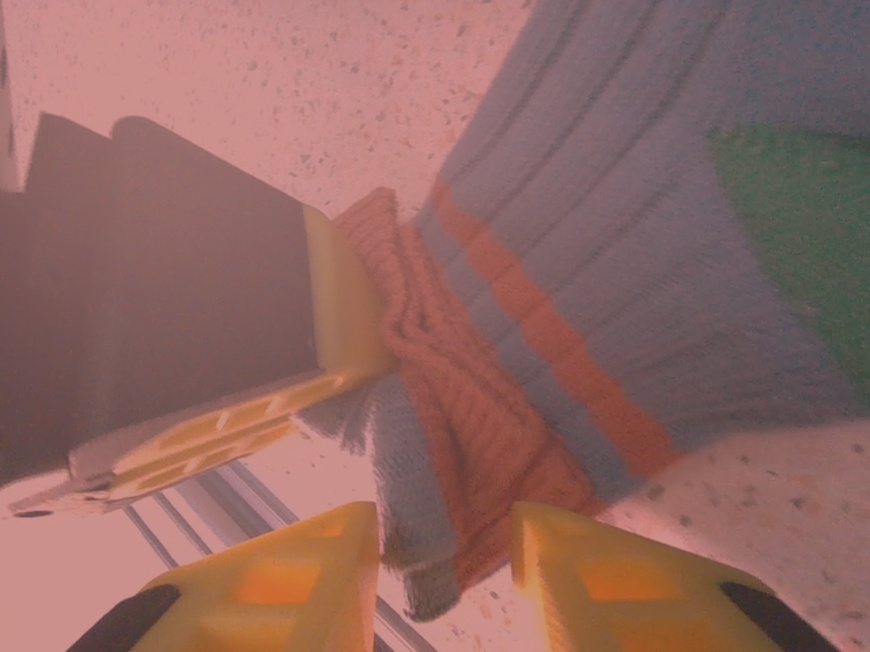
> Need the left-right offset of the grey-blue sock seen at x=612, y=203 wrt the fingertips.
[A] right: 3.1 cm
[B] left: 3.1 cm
A
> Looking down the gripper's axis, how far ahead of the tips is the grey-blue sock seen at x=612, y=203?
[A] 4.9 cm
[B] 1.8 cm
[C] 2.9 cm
C
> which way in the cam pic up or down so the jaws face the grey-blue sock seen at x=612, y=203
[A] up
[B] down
A
